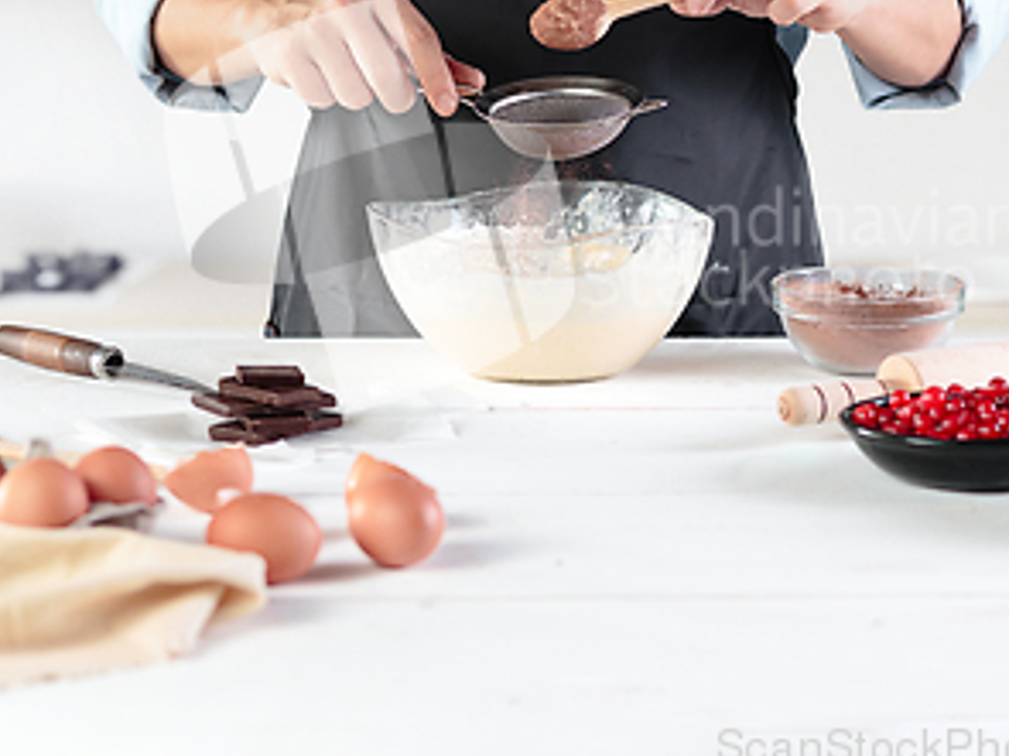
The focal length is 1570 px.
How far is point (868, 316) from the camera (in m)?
1.235
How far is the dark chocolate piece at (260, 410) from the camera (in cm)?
110.9
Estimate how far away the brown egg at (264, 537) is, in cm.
81.7
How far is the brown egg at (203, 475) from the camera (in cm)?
91.3
